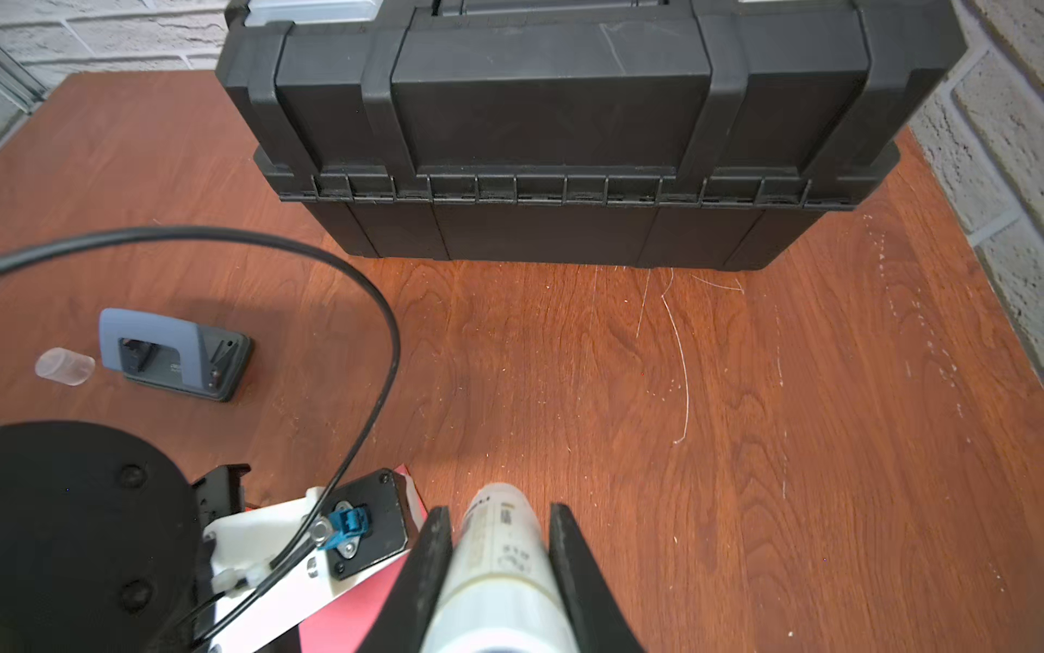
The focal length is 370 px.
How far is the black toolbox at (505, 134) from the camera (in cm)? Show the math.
True size ≈ 37.0 cm
Edges: (255, 134), (894, 134)
Size in pixels = 894 - 255 = 639 px
Depth = focal length * true size / size in pixels = 370 * 37.0 / 639 = 21.4 cm
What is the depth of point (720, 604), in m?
0.226
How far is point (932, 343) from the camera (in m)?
0.276
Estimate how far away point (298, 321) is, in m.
0.337
